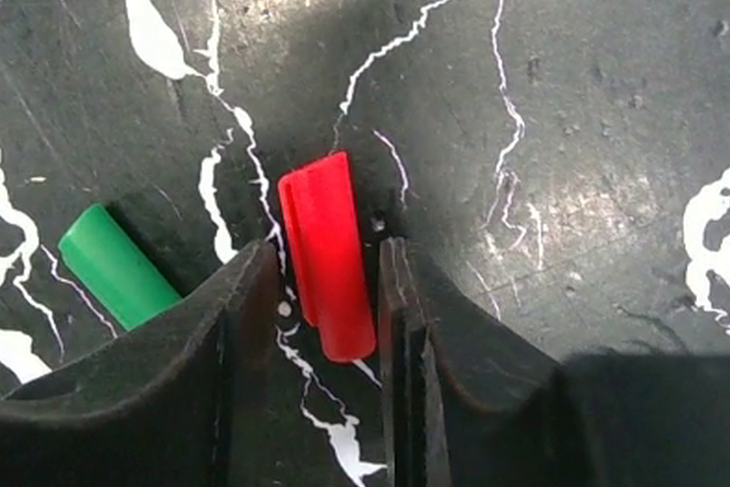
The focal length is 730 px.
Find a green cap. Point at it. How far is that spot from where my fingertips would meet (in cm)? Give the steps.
Where the fingertips would meet: at (326, 251), depth ≈ 14.9 cm
Green cap: at (102, 256), depth ≈ 14.1 cm
Forward = object depth - fingertip depth = 14.1 - 14.9 = -0.8 cm
Right of the fingertips ≈ -4.3 cm
Down from the fingertips ≈ 0.0 cm
Straight-line distance = sqrt(forward^2 + right^2 + down^2) = sqrt((-0.8)^2 + (-4.3)^2 + 0.0^2) = 4.4 cm
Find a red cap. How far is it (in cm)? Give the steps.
Position in the image: (314, 191)
Edges: (311, 164), (343, 361)
Apparent span = sqrt((343 - 311)^2 + (361 - 164)^2) = 200 px
True span ≈ 4.0 cm
Depth = focal length * true span / apparent span = 730 * 4.0 / 200 = 14.6 cm
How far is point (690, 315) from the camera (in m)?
0.16
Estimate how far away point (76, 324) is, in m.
0.15
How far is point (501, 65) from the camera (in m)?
0.15
